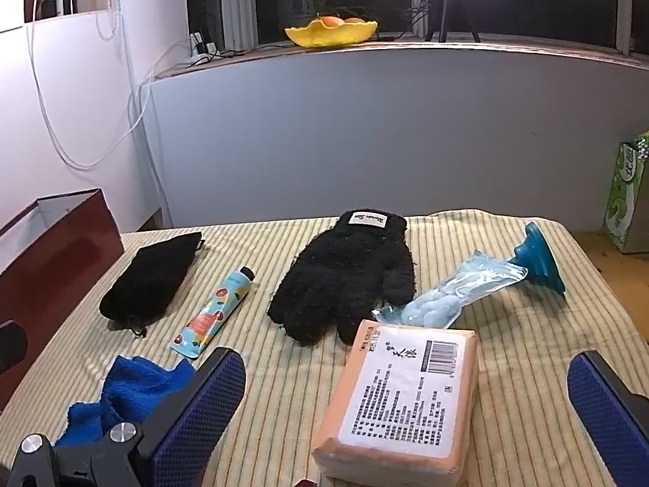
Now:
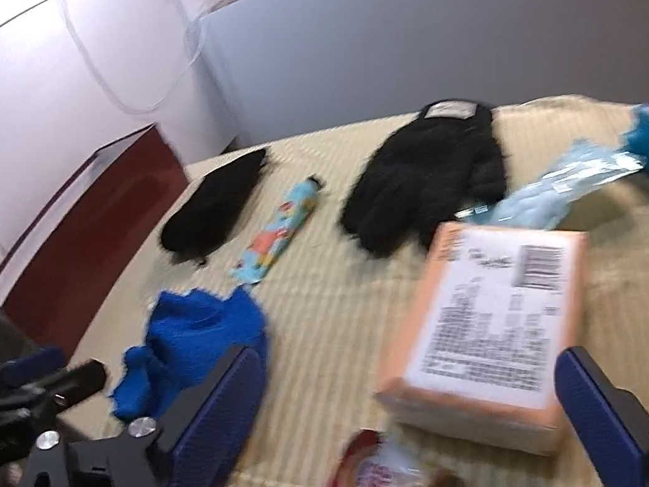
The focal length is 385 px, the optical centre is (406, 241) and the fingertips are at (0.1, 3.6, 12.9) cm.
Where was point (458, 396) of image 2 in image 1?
[380, 450]
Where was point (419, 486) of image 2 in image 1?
out of view
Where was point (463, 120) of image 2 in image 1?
[379, 229]
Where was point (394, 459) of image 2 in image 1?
out of view
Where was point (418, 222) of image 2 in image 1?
[337, 318]
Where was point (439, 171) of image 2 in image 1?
[356, 275]
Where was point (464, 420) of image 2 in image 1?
[385, 469]
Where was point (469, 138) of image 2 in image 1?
[383, 246]
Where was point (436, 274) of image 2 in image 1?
[358, 361]
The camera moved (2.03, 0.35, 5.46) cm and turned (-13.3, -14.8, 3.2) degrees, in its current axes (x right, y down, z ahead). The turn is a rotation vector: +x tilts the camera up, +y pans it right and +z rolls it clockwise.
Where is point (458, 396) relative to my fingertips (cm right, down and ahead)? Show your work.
In image 1: (380, 450)
Lens distortion: too large to triangulate
Estimated depth ≈ 14.5 cm
Right of the camera ≈ 2.1 cm
Down from the camera ≈ 6.3 cm
From the fingertips = (right, down, depth) - fingertips = (2.1, 6.3, 14.5) - (0.1, 3.6, 12.9) = (2.0, 2.7, 1.6) cm
Is that point where the fingertips would close? no
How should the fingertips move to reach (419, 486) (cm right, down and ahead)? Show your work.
In image 1: out of view, so can't triangulate
Estimated depth ≈ 14.1 cm
Right of the camera ≈ 0.6 cm
Down from the camera ≈ 10.6 cm
From the fingertips = (right, down, depth) - fingertips = (0.6, 10.6, 14.1) - (0.1, 3.6, 12.9) = (0.5, 7.0, 1.2) cm
Is that point where the fingertips would close? no
